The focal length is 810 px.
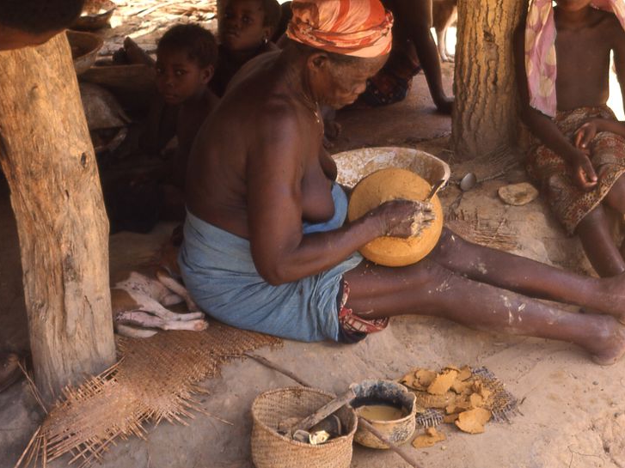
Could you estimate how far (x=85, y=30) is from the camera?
641 centimetres

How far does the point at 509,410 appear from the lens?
2894 mm

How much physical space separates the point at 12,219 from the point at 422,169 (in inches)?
78.9

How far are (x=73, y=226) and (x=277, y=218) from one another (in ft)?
2.11

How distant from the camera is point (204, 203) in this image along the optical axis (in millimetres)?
2798

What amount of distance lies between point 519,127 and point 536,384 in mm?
1677

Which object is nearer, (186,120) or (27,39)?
(27,39)

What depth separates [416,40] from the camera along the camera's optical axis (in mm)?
5416

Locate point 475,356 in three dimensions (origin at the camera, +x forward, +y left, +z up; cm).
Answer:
(319, -65, -49)

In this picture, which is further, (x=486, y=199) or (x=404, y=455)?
(x=486, y=199)

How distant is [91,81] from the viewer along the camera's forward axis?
4.27m

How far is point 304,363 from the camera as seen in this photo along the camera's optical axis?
2.91m

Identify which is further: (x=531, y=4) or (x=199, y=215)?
(x=531, y=4)

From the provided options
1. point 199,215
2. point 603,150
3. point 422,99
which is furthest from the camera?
point 422,99

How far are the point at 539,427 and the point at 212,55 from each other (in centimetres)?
224

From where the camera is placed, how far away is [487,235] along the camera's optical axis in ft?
12.1

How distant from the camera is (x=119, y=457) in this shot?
8.31 feet

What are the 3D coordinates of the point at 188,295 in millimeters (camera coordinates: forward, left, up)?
(3104, 477, -238)

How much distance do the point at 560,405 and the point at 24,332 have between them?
6.60 feet

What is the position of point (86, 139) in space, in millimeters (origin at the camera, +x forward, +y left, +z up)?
(2527, 709, 297)

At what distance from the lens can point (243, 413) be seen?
8.90 ft

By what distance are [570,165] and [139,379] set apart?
2160 mm

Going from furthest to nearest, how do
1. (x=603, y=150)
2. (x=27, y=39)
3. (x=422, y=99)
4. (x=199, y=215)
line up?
1. (x=422, y=99)
2. (x=603, y=150)
3. (x=199, y=215)
4. (x=27, y=39)
